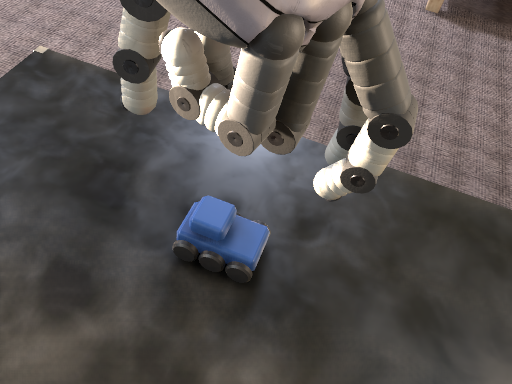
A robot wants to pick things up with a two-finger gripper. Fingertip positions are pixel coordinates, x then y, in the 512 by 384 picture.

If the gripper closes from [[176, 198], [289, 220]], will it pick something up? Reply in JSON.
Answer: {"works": false, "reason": "slips"}

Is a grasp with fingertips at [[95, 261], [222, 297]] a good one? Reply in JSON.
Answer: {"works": false, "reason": "misses"}

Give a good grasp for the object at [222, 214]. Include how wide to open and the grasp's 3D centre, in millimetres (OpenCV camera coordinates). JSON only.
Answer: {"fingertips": [[202, 281], [237, 212]], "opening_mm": 55, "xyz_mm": [-21, 32, 292]}

